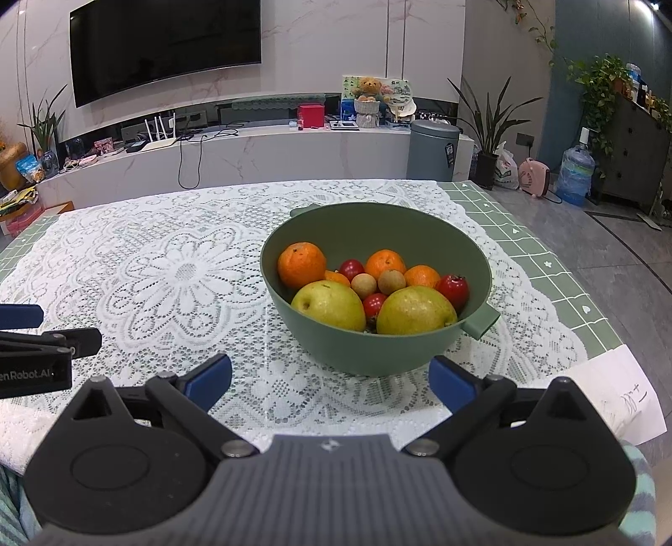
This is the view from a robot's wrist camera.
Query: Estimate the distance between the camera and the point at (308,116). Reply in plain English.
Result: I'd say 60.7 inches.
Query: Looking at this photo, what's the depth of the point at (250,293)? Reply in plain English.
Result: It's 13.6 inches away.
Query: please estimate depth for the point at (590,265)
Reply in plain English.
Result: The camera is 45.7 inches from the point at (590,265).
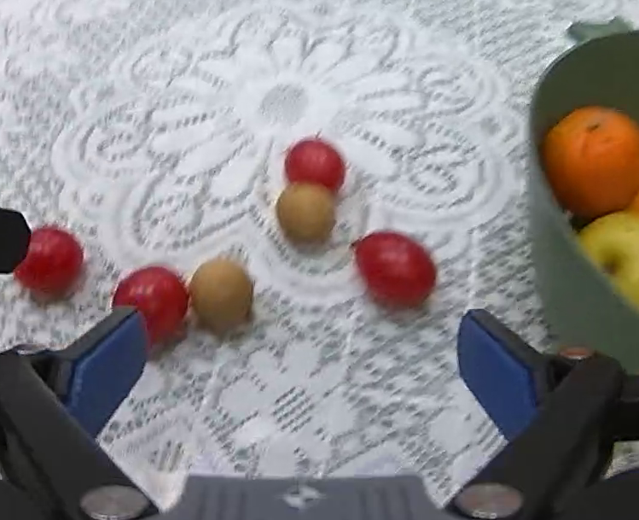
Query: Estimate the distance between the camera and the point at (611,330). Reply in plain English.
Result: I'd say 6.9 inches.
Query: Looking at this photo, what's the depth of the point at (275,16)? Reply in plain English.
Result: It's 16.4 inches away.
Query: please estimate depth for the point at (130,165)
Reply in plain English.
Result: The camera is 12.6 inches from the point at (130,165).
